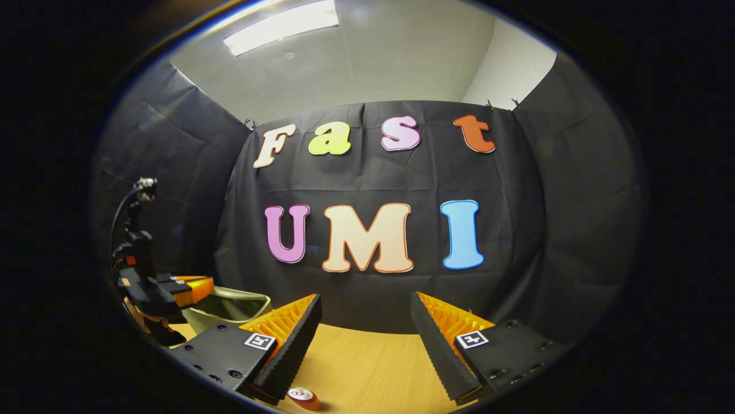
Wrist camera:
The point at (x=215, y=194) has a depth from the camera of 81.9 cm.
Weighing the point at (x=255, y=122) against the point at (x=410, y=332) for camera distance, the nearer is the point at (x=410, y=332).
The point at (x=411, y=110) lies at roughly 89.6 cm from the camera.
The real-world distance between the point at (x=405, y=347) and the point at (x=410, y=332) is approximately 9.8 cm.
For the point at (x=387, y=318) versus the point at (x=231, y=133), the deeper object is the point at (x=231, y=133).
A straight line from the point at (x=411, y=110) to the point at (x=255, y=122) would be 118.4 cm long.
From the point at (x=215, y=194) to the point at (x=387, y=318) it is 118.6 cm.
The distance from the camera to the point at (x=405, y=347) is 50.8 cm.
